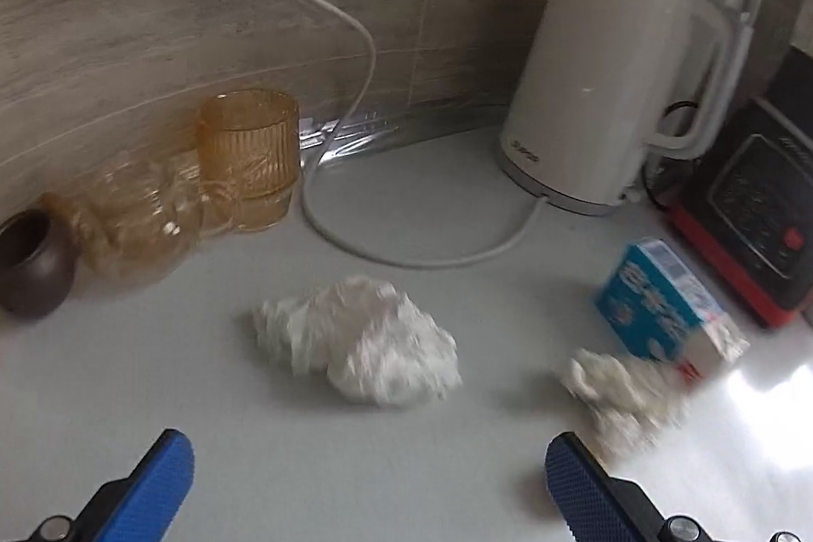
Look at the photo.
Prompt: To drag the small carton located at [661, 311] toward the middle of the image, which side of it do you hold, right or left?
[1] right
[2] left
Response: [2] left

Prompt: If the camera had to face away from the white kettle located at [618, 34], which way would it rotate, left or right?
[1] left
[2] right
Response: [1] left

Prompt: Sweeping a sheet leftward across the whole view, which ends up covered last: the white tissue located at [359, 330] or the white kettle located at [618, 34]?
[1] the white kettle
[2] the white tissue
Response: [2] the white tissue

